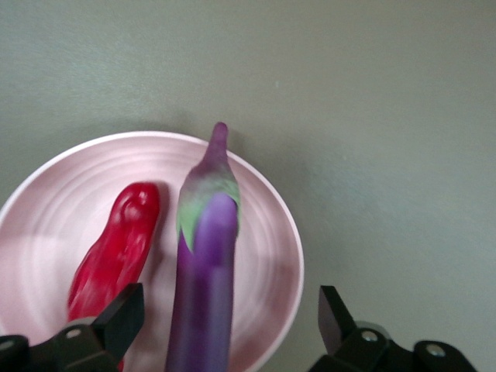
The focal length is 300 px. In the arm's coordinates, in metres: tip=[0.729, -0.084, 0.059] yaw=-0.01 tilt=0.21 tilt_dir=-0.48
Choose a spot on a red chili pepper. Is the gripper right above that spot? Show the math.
Red chili pepper: at (112, 263)
Spot straight below the gripper: (231, 302)
Error right in the image ≈ -0.067 m
Error up in the image ≈ 0.015 m
Image right, in the arm's axes = (cos(yaw), sin(yaw)) = (cos(-0.01), sin(-0.01)) = (1.000, -0.010)
Image up, in the arm's axes = (-sin(yaw), cos(yaw)) = (0.010, 1.000)
Move = error right × image right + error up × image up = -0.067 × (1.000, -0.010) + 0.015 × (0.010, 1.000) = (-0.067, 0.016) m
New position = tip + move = (0.729, -0.084) + (-0.067, 0.016) = (0.662, -0.068) m
Distance to move = √((-0.067)² + 0.016²) = 0.069 m
Lined up (within 0.02 m)? 0.069 ≥ 0.02, so no
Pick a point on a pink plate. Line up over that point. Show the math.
Pink plate: at (54, 216)
Spot straight below the gripper: (231, 302)
Error right in the image ≈ -0.107 m
Error up in the image ≈ 0.040 m
Image right, in the arm's axes = (cos(yaw), sin(yaw)) = (cos(-0.01), sin(-0.01)) = (1.000, -0.010)
Image up, in the arm's axes = (-sin(yaw), cos(yaw)) = (0.010, 1.000)
Move = error right × image right + error up × image up = -0.107 × (1.000, -0.010) + 0.040 × (0.010, 1.000) = (-0.107, 0.041) m
New position = tip + move = (0.729, -0.084) + (-0.107, 0.041) = (0.622, -0.043) m
Distance to move = √((-0.107)² + 0.041²) = 0.115 m
Lined up before the move (within 0.02 m)? 0.115 ≥ 0.02, so no
